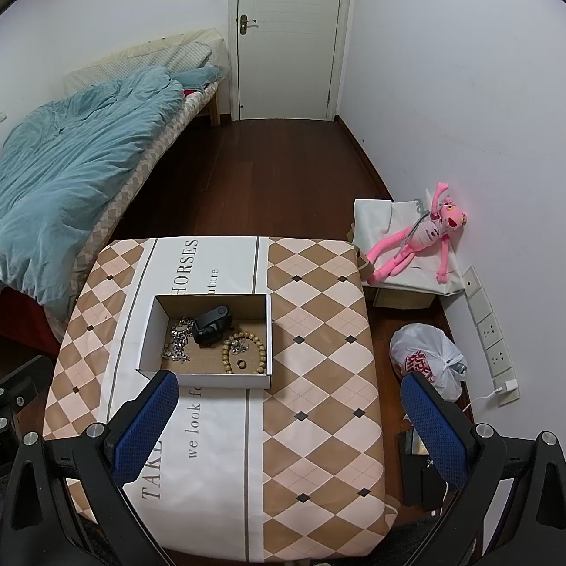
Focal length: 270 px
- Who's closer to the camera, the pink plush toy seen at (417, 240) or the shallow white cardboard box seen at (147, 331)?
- the shallow white cardboard box
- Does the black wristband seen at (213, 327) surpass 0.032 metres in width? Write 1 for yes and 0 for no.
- 1
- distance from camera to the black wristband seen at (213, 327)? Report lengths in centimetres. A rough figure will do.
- 39 centimetres
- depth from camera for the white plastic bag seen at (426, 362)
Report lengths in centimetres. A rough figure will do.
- 65 centimetres
